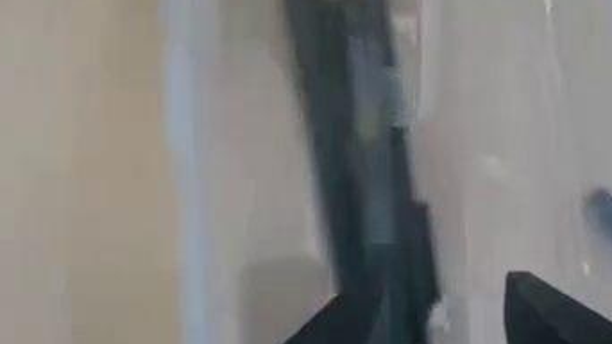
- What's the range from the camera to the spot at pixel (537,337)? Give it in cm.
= 8.1
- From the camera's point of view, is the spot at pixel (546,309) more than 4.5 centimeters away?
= Yes.
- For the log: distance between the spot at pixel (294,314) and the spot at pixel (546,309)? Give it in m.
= 0.094
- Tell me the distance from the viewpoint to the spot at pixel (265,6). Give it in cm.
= 18.7
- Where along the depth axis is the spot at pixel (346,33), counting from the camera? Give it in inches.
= 7.2
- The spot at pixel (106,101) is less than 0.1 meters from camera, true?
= No.
